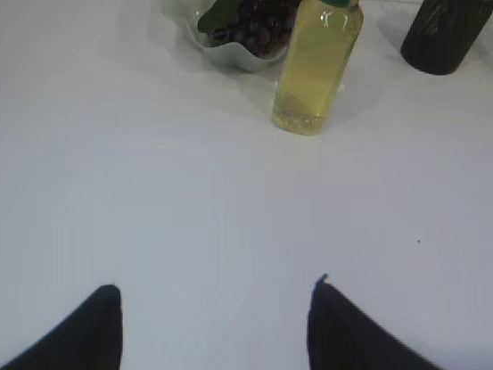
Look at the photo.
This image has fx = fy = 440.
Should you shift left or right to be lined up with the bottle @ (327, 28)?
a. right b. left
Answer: a
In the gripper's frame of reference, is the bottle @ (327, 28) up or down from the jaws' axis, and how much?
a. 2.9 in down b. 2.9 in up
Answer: b
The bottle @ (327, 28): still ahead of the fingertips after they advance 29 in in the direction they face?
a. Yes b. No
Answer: b
